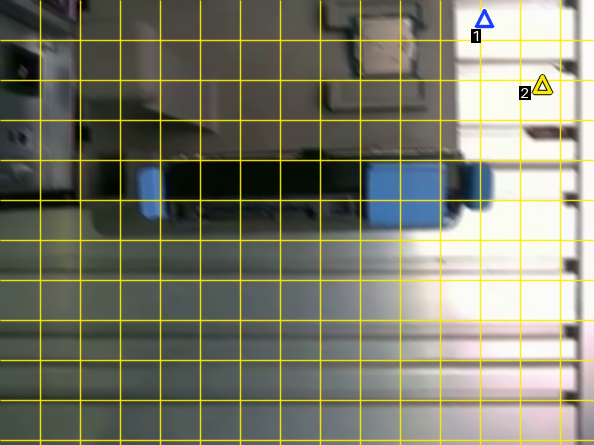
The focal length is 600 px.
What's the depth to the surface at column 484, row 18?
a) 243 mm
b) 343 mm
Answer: b)
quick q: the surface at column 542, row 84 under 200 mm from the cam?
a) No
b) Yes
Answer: a)
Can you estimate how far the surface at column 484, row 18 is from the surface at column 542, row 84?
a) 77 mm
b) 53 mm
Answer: b)
